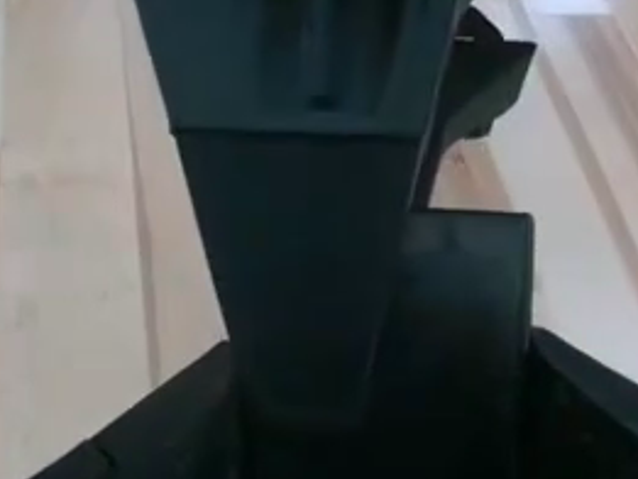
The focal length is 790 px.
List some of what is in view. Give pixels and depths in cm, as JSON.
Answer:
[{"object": "dark rectangle", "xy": [470, 326], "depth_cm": 9.6}]

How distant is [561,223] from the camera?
0.29 metres

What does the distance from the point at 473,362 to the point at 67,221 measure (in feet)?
0.62

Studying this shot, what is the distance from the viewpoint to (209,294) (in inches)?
9.83

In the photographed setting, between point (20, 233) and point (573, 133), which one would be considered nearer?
point (20, 233)

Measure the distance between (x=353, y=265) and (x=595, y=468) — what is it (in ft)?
0.11

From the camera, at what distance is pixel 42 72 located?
0.29m

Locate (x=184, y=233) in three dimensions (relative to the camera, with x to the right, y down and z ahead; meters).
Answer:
(-0.044, -0.002, 0.261)

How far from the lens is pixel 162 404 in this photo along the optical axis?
0.08 m

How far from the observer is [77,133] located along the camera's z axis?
10.88 inches

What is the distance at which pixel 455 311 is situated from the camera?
0.317 feet

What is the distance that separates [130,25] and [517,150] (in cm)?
15.9

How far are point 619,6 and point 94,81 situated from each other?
243mm

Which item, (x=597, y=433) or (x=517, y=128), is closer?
(x=597, y=433)

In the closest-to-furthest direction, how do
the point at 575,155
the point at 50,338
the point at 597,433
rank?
the point at 597,433 < the point at 50,338 < the point at 575,155

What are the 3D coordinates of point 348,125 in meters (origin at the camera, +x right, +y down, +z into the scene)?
(0.003, -0.013, 0.087)

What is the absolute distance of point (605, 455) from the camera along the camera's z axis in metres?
0.08

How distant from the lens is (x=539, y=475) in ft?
0.31
